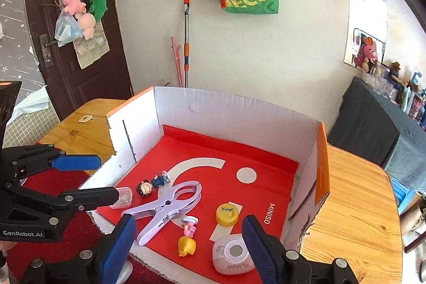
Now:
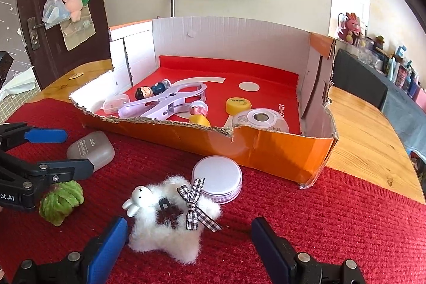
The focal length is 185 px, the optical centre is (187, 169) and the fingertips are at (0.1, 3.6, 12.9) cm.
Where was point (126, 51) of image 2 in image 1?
[127, 133]
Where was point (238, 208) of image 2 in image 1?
out of view
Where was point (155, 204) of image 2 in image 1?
out of view
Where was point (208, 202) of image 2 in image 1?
out of view
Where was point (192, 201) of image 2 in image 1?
out of view
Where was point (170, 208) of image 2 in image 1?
out of view
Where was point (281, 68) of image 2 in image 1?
[282, 155]
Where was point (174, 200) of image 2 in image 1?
out of view
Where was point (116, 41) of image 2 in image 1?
[116, 126]
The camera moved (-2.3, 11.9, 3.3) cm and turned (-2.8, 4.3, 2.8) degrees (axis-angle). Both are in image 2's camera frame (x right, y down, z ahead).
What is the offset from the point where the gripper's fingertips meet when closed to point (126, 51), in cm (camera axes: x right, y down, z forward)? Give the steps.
Same point in image 1: (127, 133)
Lens distortion: too large to triangulate
Depth by eye: about 23.8 cm
Right of the camera: about -9.6 cm
Down from the camera: about -18.7 cm
Offset = (right, down, depth) - fingertips = (-9.6, -18.7, 23.8) - (0.1, 3.6, 12.9) = (-9.7, -22.3, 10.9) cm
Between the fingers? no
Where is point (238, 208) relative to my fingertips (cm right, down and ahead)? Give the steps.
Same point in image 1: out of view, so can't triangulate
Depth by eye: about 13.0 cm
Right of the camera: about 3.8 cm
Down from the camera: about 2.8 cm
Offset = (right, down, depth) - fingertips = (3.8, 2.8, 13.0) - (0.1, 3.6, 12.9) = (3.7, -0.8, 0.1) cm
Between the fingers? maybe
